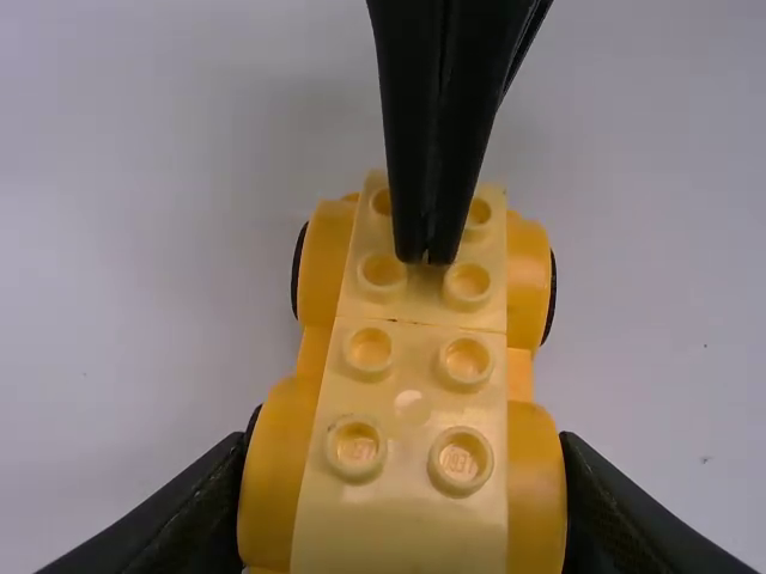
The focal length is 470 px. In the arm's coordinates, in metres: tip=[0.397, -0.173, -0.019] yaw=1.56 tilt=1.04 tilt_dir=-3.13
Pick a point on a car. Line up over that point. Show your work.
Car: pixel (414, 395)
Spot straight below the gripper: (395, 460)
Error right in the image ≈ 0.005 m
Error up in the image ≈ 0.004 m
Image right, in the arm's axes = (cos(yaw), sin(yaw)) = (cos(1.56), sin(1.56)) = (0.011, 1.000)
Image up, in the arm's axes = (-sin(yaw), cos(yaw)) = (-1.000, 0.011)
Move = error right · image right + error up · image up = 0.005 · (0.011, 1.000) + 0.004 · (-1.000, 0.011) = (-0.004, 0.005) m
New position = tip + move = (0.397, -0.173) + (-0.004, 0.005) = (0.393, -0.168) m
Distance to move = √((-0.004)² + 0.005²) = 0.006 m
Lined up before moving (within 0.02 m)? 0.006 < 0.02, so yes
